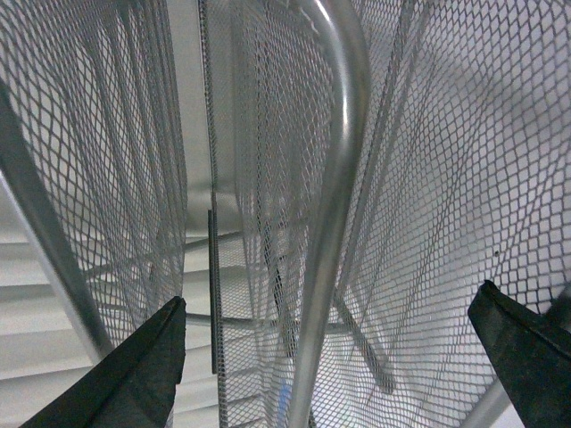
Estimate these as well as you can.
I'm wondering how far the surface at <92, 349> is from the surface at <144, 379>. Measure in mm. Roughly 34 mm.
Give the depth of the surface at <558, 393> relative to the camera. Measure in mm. Roughly 73 mm.
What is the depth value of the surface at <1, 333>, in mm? Roughly 447 mm.
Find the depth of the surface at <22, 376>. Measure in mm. Roughly 509 mm.
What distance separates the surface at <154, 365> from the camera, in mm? Roughly 79 mm.
